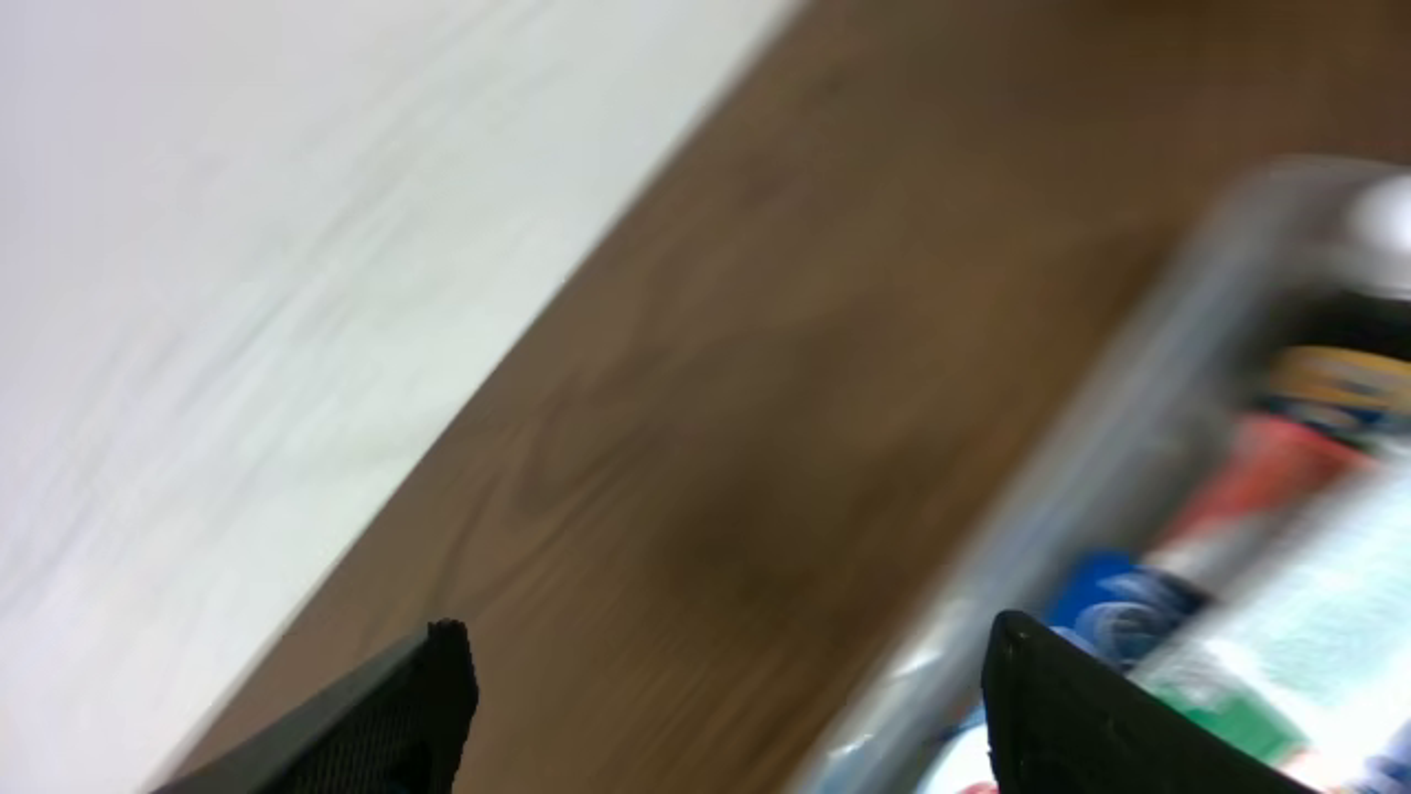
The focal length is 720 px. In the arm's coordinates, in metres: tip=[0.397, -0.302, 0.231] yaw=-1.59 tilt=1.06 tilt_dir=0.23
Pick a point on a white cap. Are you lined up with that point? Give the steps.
White cap: pixel (1379, 217)
Going straight down, the gripper lands at: (934, 769)
Offset right in the picture ≈ 0.159 m
Offset up in the picture ≈ 0.135 m
Picture right, in the arm's axes = (cos(yaw), sin(yaw)) = (cos(-1.59), sin(-1.59)) = (-0.019, -1.000)
Picture up, in the arm's axes = (-sin(yaw), cos(yaw)) = (1.000, -0.019)
Move = offset right × picture right + offset up × picture up = 0.159 × (-0.019, -1.000) + 0.135 × (1.000, -0.019) = (0.132, -0.162) m
Goal = tip + move = (0.397, -0.302) + (0.132, -0.162) = (0.529, -0.464) m
Length of the move = √(0.132² + (-0.162)²) = 0.209 m
Lined up (within 0.02 m)? 0.209 ≥ 0.02, so no
